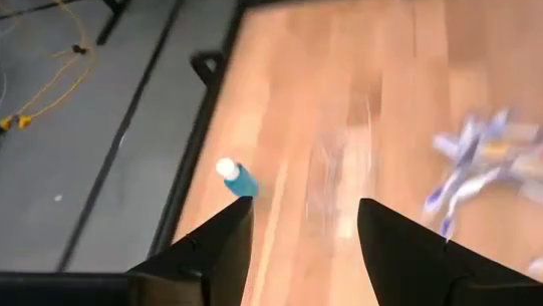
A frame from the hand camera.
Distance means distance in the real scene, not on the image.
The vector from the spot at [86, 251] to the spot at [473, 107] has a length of 1.808 metres.
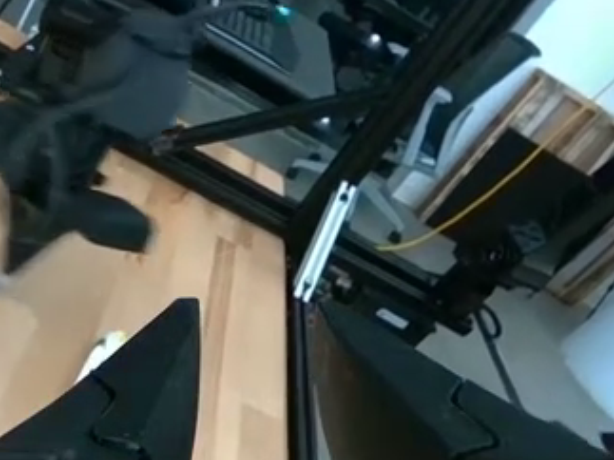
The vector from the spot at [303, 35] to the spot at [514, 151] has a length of 2.294 metres.
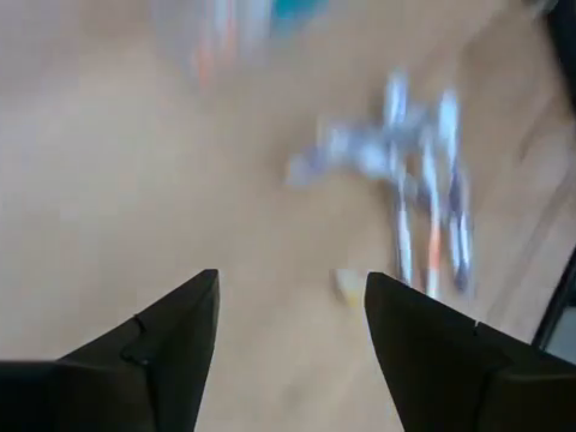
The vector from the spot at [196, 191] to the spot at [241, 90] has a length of 0.075 metres.
